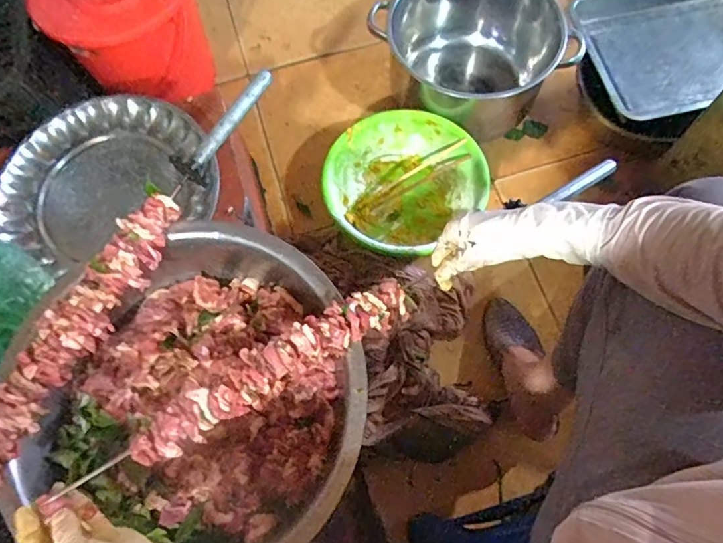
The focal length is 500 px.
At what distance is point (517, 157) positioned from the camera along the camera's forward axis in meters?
0.99

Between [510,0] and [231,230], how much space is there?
2.380ft

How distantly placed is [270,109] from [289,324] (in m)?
0.56

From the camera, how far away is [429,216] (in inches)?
37.47

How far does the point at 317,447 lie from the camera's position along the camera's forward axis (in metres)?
0.61

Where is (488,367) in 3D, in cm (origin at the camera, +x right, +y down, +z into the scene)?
(21.5, 16.3, 85.1)

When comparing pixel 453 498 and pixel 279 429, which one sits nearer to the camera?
pixel 279 429

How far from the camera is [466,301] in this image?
0.89 metres

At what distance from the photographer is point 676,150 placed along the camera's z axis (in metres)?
0.81

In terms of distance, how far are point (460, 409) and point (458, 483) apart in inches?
5.34

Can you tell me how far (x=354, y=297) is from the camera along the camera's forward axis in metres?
0.57

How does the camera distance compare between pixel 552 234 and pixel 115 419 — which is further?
pixel 115 419

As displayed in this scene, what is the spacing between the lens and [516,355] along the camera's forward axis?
791mm

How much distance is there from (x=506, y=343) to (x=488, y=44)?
0.63 metres

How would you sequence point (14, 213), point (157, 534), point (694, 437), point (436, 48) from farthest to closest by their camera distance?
point (436, 48)
point (14, 213)
point (157, 534)
point (694, 437)

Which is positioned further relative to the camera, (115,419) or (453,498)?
(453,498)

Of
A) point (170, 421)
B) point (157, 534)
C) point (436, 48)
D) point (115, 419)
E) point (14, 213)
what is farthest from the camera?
point (436, 48)

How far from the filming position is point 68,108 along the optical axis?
2.578 feet

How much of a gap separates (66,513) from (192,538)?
0.443 ft

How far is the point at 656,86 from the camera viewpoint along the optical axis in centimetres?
90.8

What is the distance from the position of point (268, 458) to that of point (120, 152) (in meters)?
0.52

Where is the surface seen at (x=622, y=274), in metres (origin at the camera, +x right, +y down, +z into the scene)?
(0.245, 0.003, 0.473)

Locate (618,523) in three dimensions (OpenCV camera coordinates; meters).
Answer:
(0.149, 0.146, 0.291)
